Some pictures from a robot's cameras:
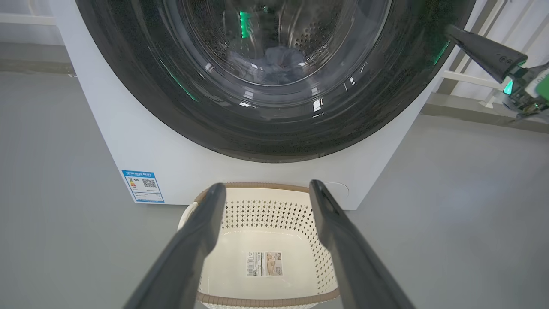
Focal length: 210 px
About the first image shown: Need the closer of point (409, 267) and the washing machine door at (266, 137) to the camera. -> washing machine door at (266, 137)
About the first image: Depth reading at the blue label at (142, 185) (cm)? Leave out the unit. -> 46.7
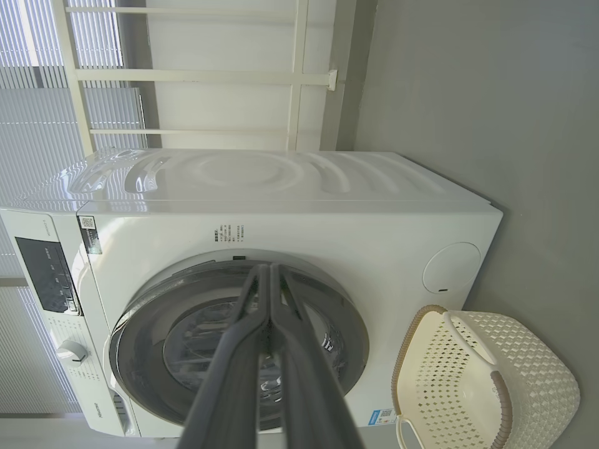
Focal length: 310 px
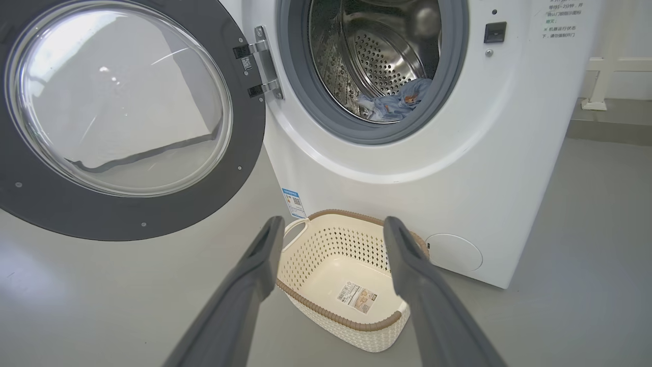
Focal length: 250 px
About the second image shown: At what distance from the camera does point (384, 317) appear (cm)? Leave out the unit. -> 61.2
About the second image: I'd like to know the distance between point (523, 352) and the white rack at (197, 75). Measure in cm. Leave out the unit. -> 114.3
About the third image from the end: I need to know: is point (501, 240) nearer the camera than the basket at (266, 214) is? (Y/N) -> N
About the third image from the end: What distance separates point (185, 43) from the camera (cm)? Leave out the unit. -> 30.4
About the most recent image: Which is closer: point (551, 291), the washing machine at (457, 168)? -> washing machine at (457, 168)
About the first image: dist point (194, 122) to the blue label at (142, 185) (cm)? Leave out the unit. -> 24.4
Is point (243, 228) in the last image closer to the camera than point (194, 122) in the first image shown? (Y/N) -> N
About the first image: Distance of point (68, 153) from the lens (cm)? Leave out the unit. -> 62.0
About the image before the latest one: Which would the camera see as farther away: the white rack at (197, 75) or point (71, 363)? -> white rack at (197, 75)
